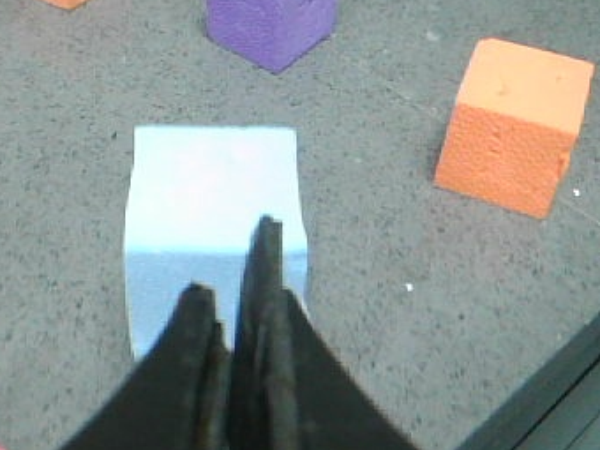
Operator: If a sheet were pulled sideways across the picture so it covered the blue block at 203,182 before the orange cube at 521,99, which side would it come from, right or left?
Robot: left
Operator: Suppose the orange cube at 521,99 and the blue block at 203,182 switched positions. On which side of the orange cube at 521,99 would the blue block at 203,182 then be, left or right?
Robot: right
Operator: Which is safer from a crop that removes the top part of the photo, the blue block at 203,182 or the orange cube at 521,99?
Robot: the blue block
